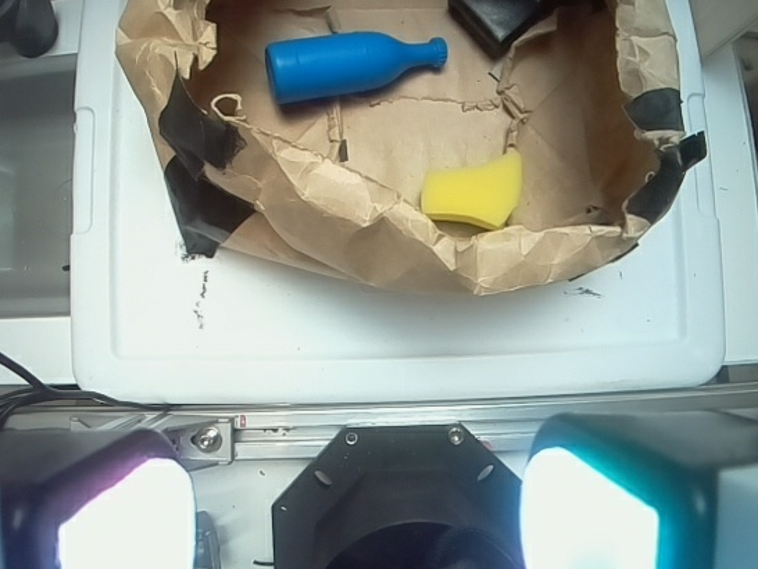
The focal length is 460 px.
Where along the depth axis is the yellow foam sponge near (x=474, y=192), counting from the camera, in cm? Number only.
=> 25.5
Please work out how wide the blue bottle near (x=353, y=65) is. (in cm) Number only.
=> 3.5
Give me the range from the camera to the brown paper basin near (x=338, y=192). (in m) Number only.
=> 0.168
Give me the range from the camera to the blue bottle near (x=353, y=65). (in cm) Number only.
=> 25.9
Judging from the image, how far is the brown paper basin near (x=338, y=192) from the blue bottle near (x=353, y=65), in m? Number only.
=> 0.131
